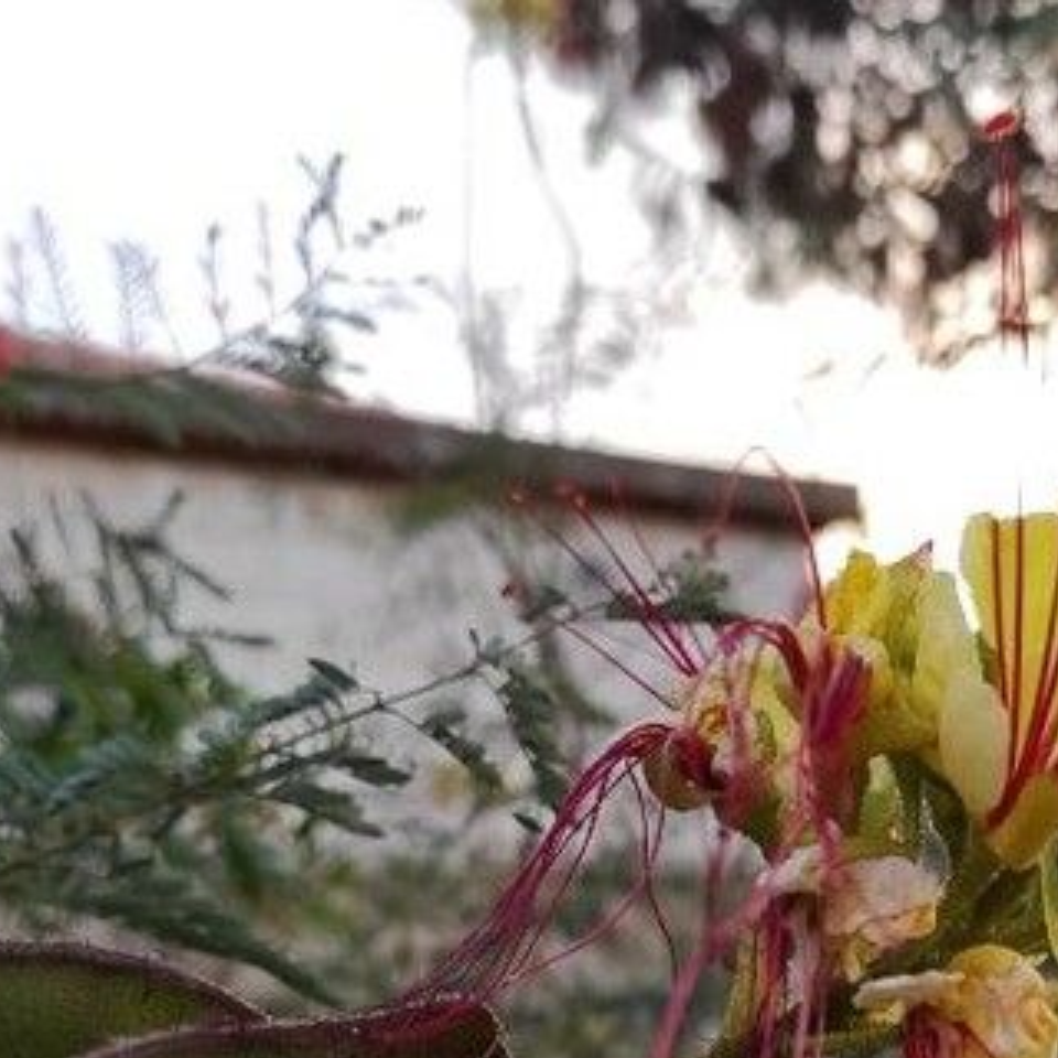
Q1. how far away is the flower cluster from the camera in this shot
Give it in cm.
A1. 48.8 cm

